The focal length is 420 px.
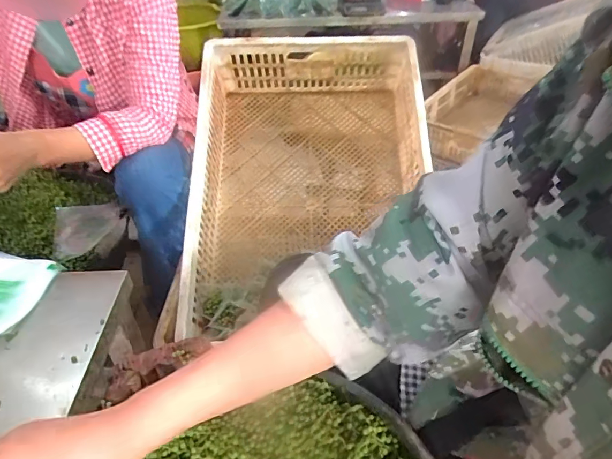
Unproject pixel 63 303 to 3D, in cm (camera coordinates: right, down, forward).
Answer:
(-29.9, 9.1, 52.3)

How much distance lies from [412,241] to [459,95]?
1.725 metres

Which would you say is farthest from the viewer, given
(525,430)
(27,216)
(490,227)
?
(27,216)

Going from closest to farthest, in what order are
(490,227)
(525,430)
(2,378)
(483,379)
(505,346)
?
1. (505,346)
2. (490,227)
3. (525,430)
4. (483,379)
5. (2,378)

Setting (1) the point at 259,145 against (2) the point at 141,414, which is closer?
(2) the point at 141,414

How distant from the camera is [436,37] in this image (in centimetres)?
224.8

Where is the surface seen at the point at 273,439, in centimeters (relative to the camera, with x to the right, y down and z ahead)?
(-3.1, 19.7, 39.8)

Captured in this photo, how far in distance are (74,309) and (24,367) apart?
0.081 metres

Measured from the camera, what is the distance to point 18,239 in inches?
29.48

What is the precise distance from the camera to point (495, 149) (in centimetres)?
26.1

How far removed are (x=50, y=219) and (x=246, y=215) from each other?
0.376 meters

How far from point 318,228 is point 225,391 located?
0.623m

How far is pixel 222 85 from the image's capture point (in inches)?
42.43

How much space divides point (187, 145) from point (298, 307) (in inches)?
27.04

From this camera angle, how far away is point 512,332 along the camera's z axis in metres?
0.234

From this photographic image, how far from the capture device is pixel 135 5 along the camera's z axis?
70.5cm

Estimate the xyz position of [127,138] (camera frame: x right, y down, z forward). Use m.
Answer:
(-0.301, -0.153, 0.715)

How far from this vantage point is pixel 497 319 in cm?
24.2

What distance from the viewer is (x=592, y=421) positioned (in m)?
0.196

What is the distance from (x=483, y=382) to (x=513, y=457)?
6.9 cm

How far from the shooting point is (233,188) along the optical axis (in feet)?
3.179

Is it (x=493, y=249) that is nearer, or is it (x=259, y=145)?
(x=493, y=249)

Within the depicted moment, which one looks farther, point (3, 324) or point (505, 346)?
point (3, 324)
